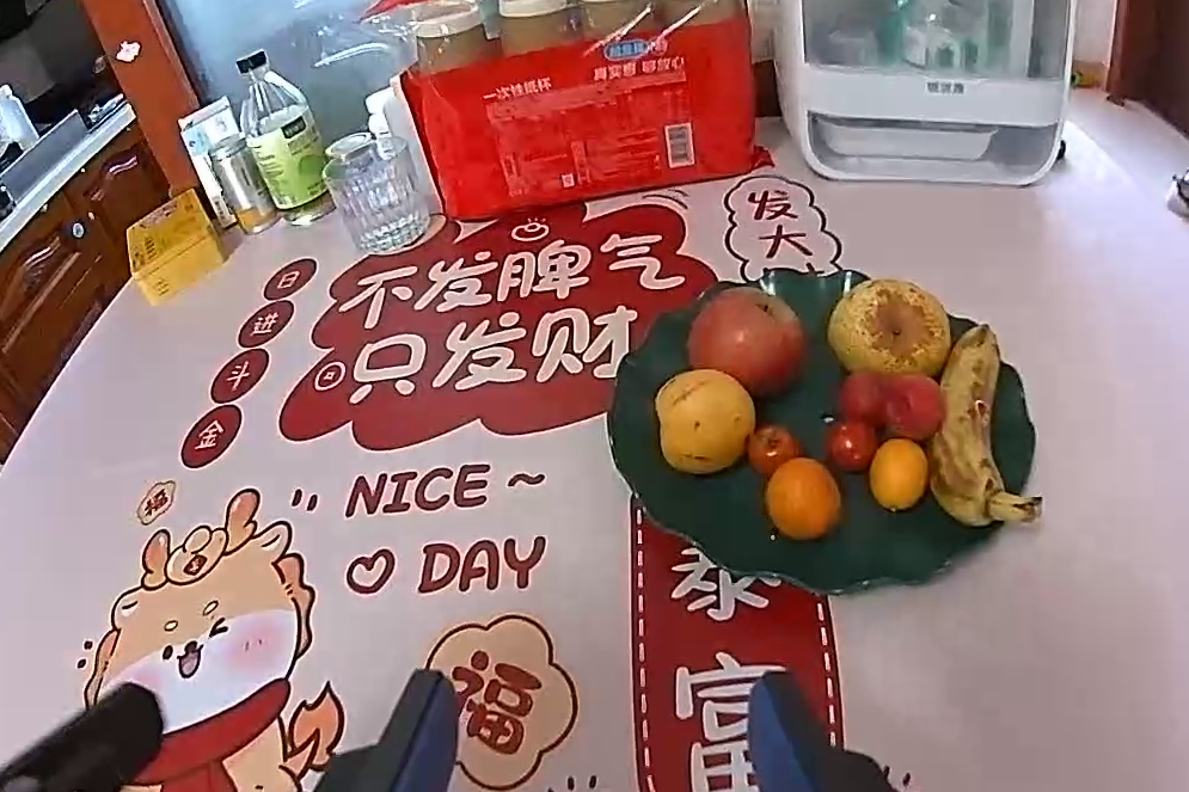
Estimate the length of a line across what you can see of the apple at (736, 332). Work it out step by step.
Real size ≈ 6.4 cm
Opposite edges: (697, 314), (802, 364)
Size in pixels = √((802 − 697)² + (364 − 314)²) = 116 px
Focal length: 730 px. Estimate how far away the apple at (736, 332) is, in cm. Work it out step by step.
Distance from the camera = focal length × real size / size in pixels = 730 × 6.4 / 116 = 40.3 cm
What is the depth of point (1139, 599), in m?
0.302
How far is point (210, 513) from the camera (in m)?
0.448
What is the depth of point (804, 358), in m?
0.428
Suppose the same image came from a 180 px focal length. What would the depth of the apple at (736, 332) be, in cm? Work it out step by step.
Distance from the camera = focal length × real size / size in pixels = 180 × 6.4 / 116 = 9.9 cm
